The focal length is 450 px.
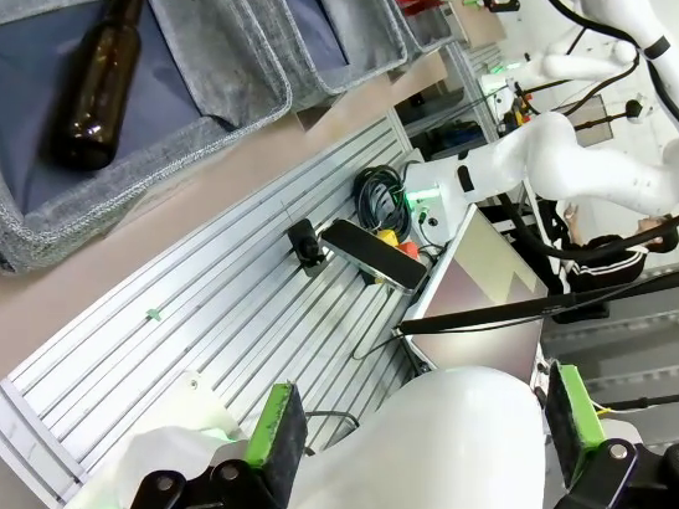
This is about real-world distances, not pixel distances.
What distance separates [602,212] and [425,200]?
261.7 centimetres

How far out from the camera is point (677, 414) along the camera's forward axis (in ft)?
7.024

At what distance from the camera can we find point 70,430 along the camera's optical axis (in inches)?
14.86

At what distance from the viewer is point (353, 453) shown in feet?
0.911

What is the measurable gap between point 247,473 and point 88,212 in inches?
7.81

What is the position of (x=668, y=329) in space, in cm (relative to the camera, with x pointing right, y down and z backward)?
(234.9, 52.1, -257.9)

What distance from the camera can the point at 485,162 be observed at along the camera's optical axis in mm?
886

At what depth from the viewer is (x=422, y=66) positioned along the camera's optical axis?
920mm

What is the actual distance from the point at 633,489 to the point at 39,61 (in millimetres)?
425

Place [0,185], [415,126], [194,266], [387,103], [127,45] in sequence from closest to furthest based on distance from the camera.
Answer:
[0,185], [127,45], [194,266], [387,103], [415,126]

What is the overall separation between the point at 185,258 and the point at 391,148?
2.053 ft

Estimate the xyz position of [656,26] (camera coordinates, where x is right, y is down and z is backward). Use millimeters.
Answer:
(549, -403, -573)

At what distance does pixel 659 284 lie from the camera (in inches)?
18.46

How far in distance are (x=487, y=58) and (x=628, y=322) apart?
2232 mm

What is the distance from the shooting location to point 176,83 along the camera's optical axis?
1.283 feet

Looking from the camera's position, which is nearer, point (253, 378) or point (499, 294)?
point (253, 378)

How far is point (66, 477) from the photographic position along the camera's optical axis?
35.7 centimetres

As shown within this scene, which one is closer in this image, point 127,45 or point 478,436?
point 478,436

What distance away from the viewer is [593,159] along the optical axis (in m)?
0.737

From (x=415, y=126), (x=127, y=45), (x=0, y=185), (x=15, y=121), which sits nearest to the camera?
(x=0, y=185)

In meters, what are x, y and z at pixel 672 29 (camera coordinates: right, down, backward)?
(2.146, -1.484, -2.074)

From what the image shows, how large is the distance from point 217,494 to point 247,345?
1.680 feet
